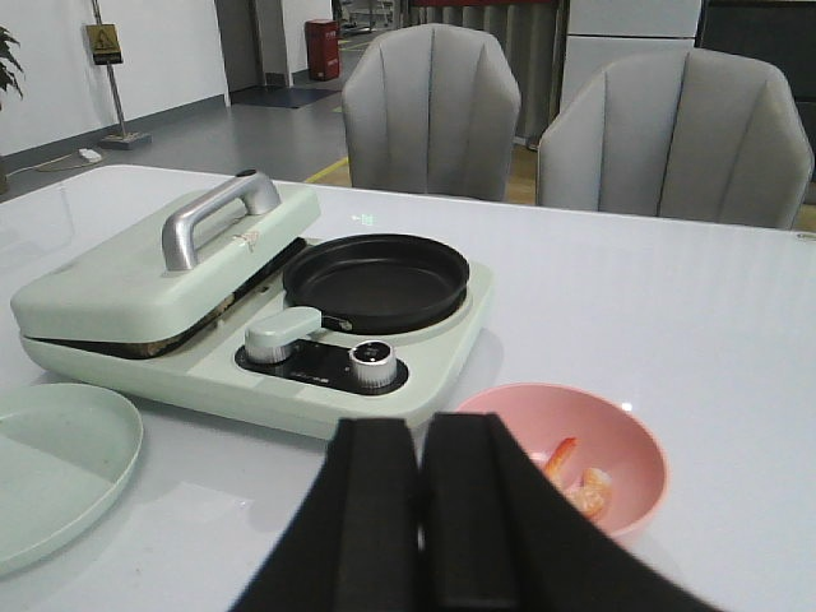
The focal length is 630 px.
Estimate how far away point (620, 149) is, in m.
1.272
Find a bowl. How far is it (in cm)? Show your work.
Position in the image: (542, 413)
Edges: (510, 385), (658, 507)
Apparent span = sqrt((658 - 510)^2 + (507 - 385)^2) = 192 px
Physical span ≈ 12.0 cm
Depth = focal length * physical span / apparent span = 630 * 12.0 / 192 = 39.4 cm
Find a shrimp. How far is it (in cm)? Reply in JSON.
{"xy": [590, 496], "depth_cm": 39.7}
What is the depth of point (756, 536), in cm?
39.2
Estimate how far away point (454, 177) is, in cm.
184.1
